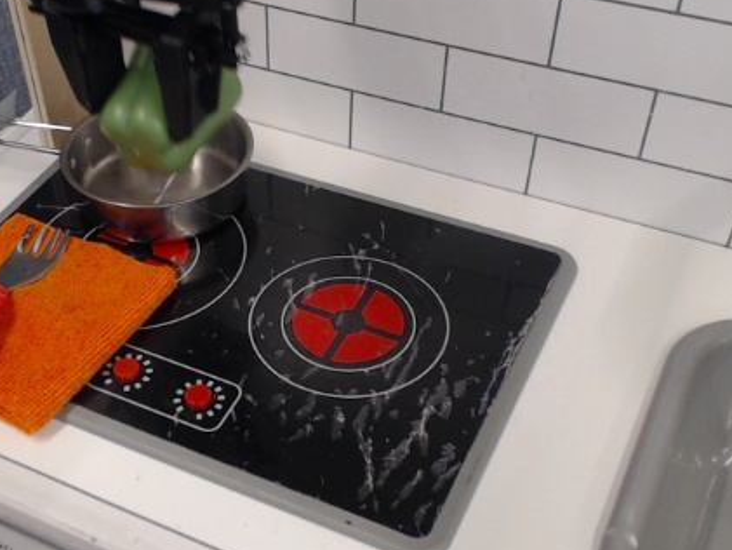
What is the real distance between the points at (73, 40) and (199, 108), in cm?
5.7
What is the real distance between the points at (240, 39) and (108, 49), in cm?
7.5
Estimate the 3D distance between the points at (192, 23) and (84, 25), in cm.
5.6
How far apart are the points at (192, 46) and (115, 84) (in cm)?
7.3
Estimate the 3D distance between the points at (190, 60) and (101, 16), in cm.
4.7
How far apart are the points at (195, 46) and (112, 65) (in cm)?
6.6
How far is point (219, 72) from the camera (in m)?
0.430
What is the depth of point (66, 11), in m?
0.419
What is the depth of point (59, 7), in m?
0.417
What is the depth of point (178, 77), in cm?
40.9
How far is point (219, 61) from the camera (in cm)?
40.5
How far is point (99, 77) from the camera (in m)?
0.449
